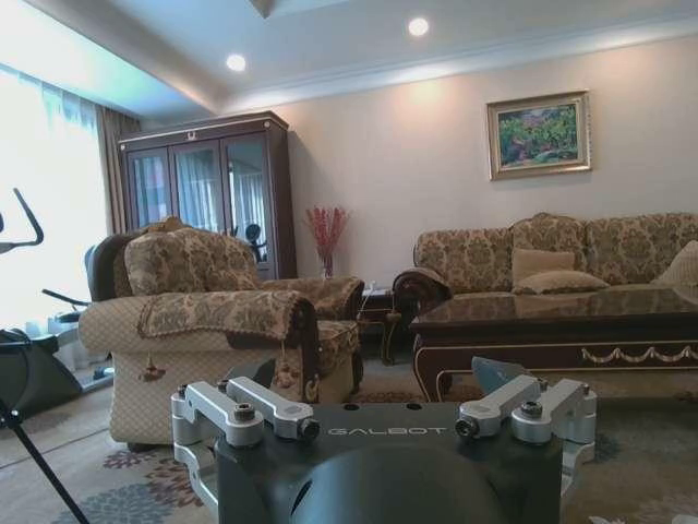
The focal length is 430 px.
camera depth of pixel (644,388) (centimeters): 219.6
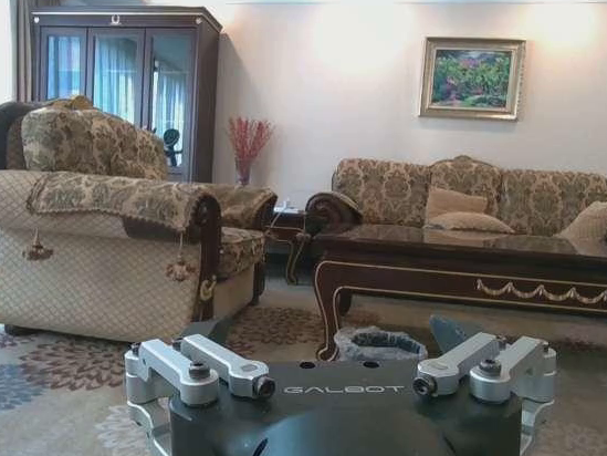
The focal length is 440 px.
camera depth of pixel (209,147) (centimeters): 388.1
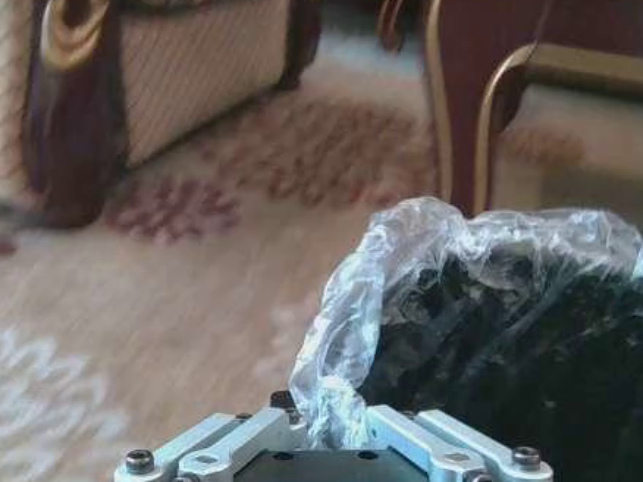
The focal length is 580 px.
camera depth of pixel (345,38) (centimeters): 212.8
